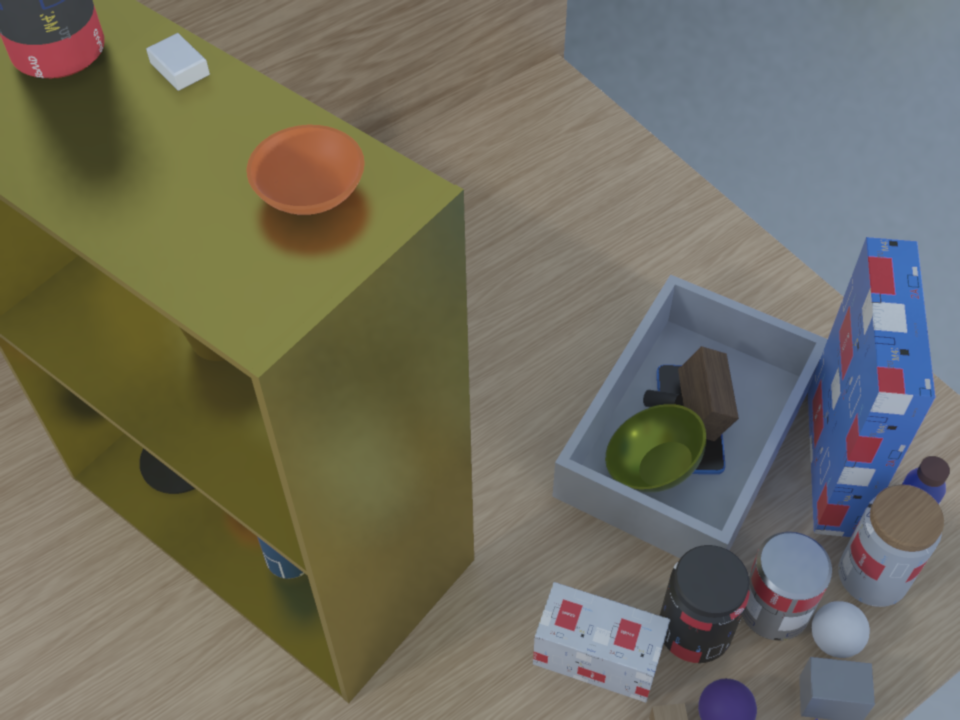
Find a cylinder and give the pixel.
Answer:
(661, 398)

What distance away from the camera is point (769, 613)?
121.8 cm

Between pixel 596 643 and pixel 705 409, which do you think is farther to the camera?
pixel 705 409

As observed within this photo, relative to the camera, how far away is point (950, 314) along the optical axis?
7.603ft

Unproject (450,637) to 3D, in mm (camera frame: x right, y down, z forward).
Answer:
(-31, 291, 1270)

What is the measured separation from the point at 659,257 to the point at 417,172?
2.502 feet

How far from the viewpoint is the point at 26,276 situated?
3.777 feet

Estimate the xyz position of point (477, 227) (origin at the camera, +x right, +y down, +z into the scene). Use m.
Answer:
(-0.003, -0.175, 1.603)

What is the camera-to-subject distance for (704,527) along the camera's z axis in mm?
1259

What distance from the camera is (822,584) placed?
1.182m

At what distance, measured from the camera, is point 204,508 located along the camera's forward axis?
4.440 feet

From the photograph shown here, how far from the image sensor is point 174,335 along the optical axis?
3.726ft

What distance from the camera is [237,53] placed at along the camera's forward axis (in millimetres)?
1426

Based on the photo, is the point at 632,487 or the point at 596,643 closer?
the point at 596,643

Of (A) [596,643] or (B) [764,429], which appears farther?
(B) [764,429]

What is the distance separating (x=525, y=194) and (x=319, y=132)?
805mm

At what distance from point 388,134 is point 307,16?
0.267 meters

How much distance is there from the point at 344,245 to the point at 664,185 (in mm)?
906
